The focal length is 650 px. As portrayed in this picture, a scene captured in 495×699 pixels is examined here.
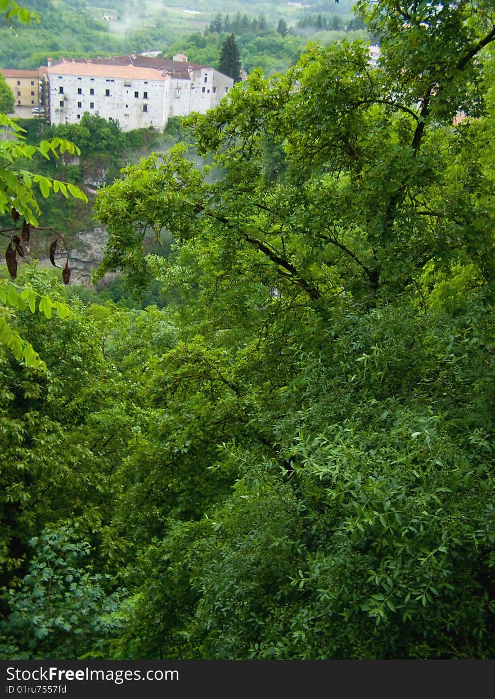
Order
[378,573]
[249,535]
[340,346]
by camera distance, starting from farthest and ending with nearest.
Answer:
1. [340,346]
2. [249,535]
3. [378,573]

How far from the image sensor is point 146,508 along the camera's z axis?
9234mm

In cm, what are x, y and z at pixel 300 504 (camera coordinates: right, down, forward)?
(41, 121, 504)

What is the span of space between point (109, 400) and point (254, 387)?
618 centimetres

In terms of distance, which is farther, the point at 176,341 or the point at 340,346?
the point at 176,341

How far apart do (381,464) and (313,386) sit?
6.13 ft

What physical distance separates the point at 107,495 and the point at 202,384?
4.56 meters

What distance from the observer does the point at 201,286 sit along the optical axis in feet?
62.4

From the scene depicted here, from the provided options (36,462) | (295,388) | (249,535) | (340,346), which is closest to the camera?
(249,535)

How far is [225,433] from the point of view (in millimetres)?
9000

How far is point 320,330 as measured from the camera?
7.97 metres

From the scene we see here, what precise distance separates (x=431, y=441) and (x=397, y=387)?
1.44 m

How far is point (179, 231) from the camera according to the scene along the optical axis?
8641mm

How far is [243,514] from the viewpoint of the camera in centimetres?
569

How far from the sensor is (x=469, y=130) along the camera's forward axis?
29.6 feet

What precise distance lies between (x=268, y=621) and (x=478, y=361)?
2.58 metres

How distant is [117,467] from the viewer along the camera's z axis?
13.9 m

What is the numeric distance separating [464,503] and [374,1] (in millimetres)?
7039

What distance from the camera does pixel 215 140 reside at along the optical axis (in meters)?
9.16

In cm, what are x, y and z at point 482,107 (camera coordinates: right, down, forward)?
(287, -296, 791)

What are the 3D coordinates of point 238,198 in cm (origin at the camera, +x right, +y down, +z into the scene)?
(-12, -206, 879)

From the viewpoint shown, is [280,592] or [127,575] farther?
[127,575]

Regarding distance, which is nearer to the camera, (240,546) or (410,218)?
(240,546)
